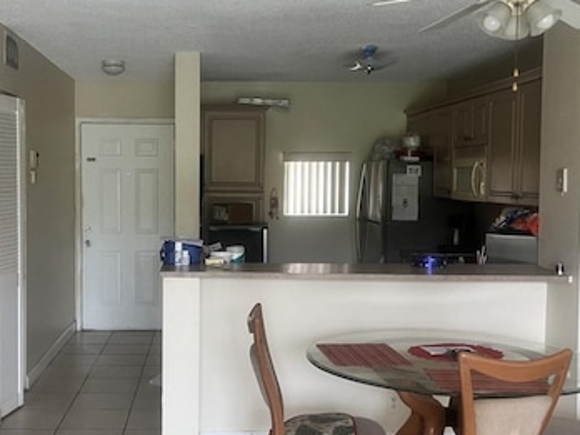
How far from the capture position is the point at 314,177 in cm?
624

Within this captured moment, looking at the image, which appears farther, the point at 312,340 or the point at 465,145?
the point at 465,145

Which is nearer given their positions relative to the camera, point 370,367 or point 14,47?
point 370,367

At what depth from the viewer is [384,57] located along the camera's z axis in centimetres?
480

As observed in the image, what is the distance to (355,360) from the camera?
2.82 m

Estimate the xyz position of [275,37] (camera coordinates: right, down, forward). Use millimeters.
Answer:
(-91, -1081, 4122)

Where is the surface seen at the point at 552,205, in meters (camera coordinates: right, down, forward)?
(1.33, -0.06, 3.69)

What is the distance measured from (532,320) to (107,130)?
3818 millimetres

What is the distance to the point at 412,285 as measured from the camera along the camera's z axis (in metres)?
3.70

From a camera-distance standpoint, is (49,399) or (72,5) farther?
(49,399)

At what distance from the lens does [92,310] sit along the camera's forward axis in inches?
240

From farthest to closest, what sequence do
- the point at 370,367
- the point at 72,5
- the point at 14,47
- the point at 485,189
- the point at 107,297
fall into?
the point at 107,297 > the point at 485,189 > the point at 14,47 > the point at 72,5 > the point at 370,367

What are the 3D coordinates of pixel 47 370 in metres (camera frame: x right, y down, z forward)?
(-1.79, 1.14, 4.91)

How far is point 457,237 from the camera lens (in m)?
5.69

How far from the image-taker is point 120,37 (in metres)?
4.06

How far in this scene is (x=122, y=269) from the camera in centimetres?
607

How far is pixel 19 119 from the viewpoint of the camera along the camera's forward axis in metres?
4.15

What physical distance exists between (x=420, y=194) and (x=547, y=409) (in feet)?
11.1

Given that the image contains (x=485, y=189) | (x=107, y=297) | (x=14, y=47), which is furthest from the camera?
(x=107, y=297)

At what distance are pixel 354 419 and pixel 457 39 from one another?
95.7 inches

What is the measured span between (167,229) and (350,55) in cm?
233

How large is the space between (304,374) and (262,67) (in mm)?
2509

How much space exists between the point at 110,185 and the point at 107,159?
0.78 ft
